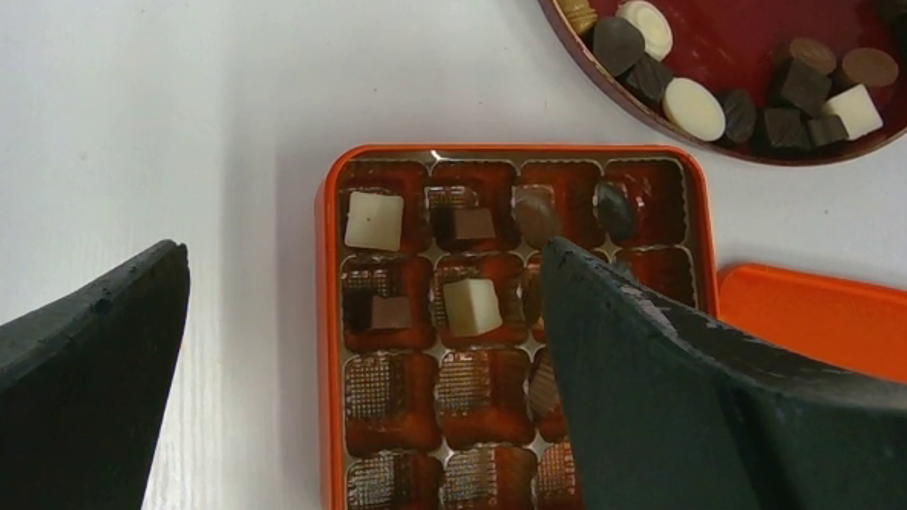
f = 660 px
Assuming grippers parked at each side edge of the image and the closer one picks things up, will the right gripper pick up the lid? yes
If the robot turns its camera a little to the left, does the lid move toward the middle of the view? no
